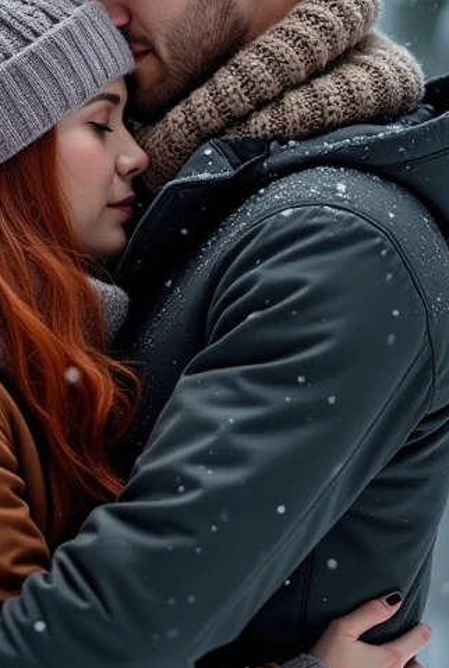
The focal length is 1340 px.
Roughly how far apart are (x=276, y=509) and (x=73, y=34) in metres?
0.79

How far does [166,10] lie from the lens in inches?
85.1

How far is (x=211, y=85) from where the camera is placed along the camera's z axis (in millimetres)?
2042

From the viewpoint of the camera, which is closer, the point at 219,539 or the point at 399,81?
the point at 219,539

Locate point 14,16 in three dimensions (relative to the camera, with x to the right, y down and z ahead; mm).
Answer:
(-300, -456, 1883)

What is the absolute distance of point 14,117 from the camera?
184 centimetres

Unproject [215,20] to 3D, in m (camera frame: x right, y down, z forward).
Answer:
(-0.01, -0.52, 2.18)

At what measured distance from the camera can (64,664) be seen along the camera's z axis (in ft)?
4.88

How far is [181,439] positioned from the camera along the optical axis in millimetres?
1564

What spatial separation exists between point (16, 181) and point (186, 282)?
11.2 inches

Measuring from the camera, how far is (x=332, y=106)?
1.94 m

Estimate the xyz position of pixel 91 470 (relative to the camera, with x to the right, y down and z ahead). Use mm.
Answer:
(-177, 181, 1773)

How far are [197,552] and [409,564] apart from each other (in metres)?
0.45

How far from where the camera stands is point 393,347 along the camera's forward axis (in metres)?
1.62

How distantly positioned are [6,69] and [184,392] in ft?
1.84

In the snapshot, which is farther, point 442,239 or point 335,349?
point 442,239

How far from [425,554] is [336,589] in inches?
8.2

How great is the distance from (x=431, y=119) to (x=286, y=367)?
1.67 feet

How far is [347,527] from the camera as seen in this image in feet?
5.85

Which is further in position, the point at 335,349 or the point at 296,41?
the point at 296,41

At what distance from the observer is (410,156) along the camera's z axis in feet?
5.94
